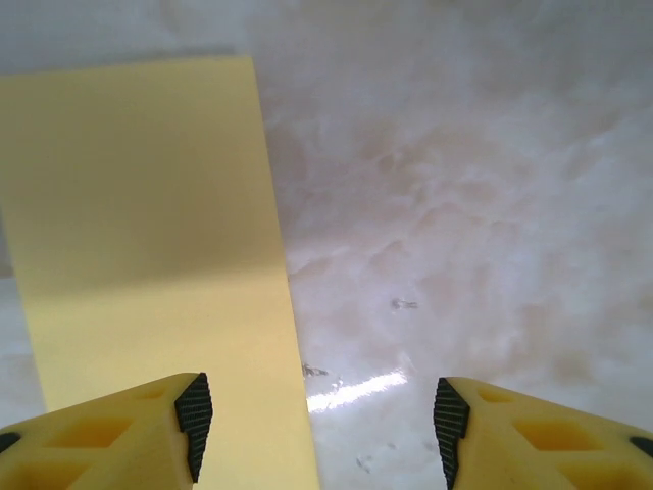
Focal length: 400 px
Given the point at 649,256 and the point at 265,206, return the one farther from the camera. That's the point at 649,256.
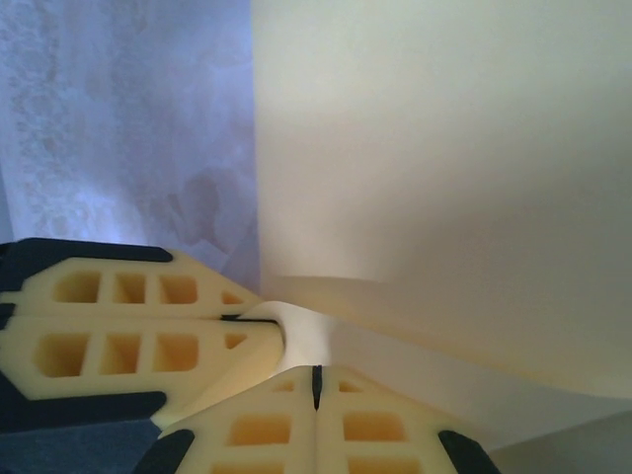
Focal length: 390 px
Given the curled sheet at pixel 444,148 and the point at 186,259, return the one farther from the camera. That's the point at 186,259.
